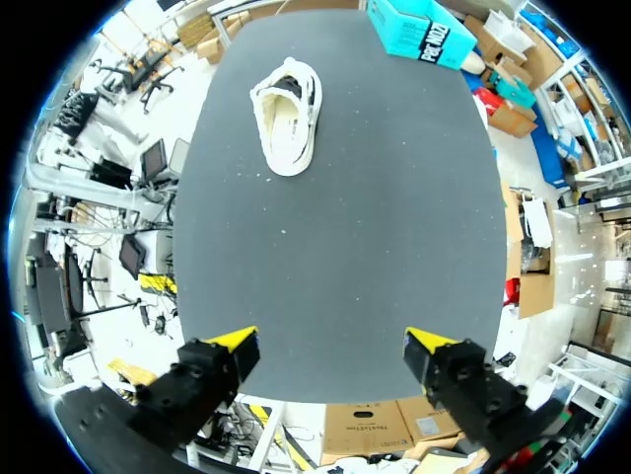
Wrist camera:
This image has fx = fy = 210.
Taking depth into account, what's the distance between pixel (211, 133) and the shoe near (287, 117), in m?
Estimated: 0.182 m.
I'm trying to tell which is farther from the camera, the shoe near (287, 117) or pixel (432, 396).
The shoe near (287, 117) is more distant.
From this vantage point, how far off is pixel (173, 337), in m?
1.110 m.
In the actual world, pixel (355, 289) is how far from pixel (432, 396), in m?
roughly 0.267 m
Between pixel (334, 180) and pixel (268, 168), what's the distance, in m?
That's roughly 0.119 m.
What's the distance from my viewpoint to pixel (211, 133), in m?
0.338 m.
